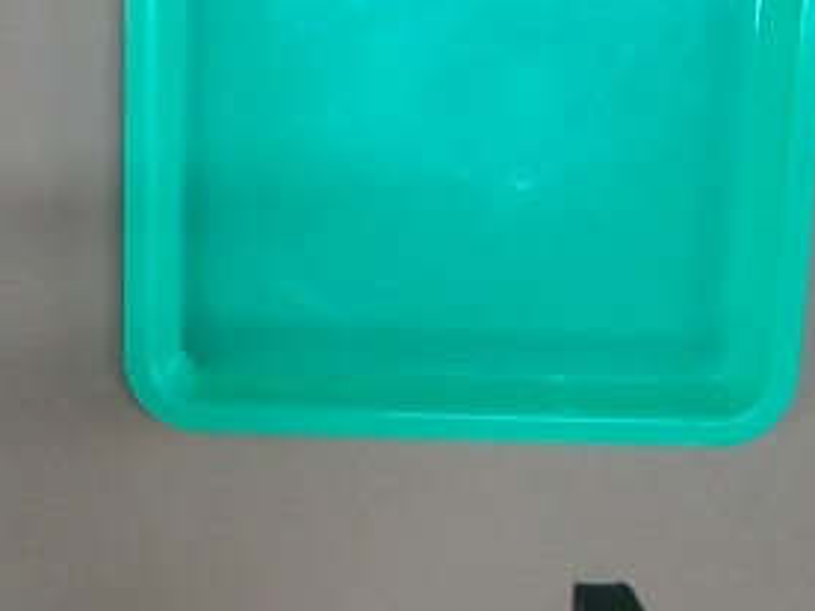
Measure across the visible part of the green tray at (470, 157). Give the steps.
Physical size ≈ 33.1 cm
Edges: (124, 156), (812, 180)
Apparent size = sqrt((812 - 124)^2 + (180 - 156)^2) = 688 px
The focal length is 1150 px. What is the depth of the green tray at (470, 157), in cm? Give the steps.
Distance = focal length * physical size / apparent size = 1150 * 33.1 / 688 = 55.3 cm
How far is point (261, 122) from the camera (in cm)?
57.0
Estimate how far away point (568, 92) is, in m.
0.564
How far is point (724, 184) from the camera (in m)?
0.569
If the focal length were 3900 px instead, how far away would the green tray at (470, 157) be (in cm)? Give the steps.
Distance = focal length * physical size / apparent size = 3900 * 33.1 / 688 = 187.6 cm
